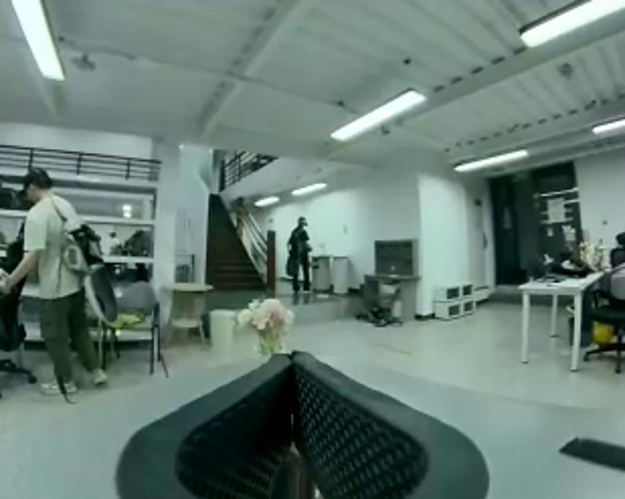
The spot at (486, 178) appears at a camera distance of 6.15 meters.
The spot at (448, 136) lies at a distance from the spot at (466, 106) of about 1.05 meters.
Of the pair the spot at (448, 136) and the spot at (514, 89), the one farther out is the spot at (448, 136).
